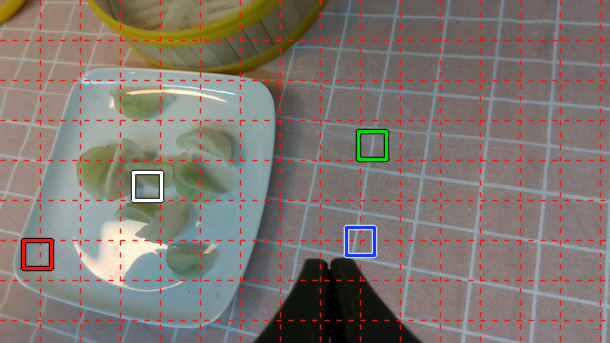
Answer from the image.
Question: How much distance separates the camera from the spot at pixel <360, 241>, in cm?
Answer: 36.8

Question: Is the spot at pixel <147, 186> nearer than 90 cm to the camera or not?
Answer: Yes.

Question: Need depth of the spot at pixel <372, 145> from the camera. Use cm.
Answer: 39.0

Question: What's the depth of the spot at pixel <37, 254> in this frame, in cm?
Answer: 42.0

